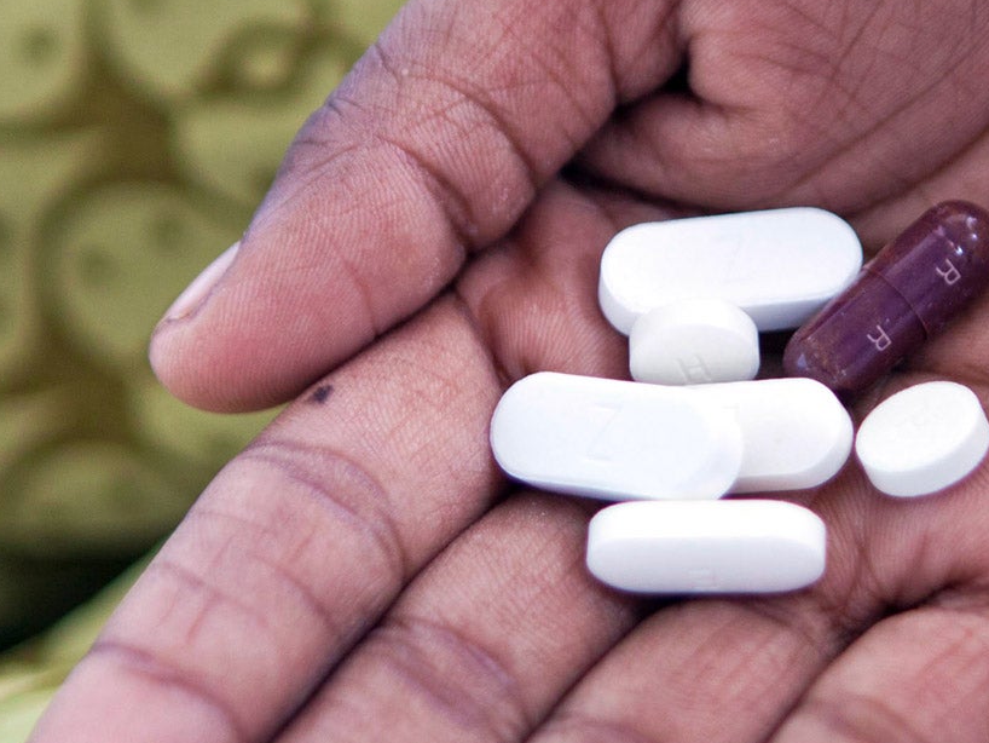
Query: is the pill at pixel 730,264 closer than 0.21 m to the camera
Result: Yes
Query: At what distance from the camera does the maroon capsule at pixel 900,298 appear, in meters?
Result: It's 0.155 m away.
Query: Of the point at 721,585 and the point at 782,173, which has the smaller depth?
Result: It looks like the point at 721,585 is nearer.
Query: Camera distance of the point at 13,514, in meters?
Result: The depth is 0.193 m.
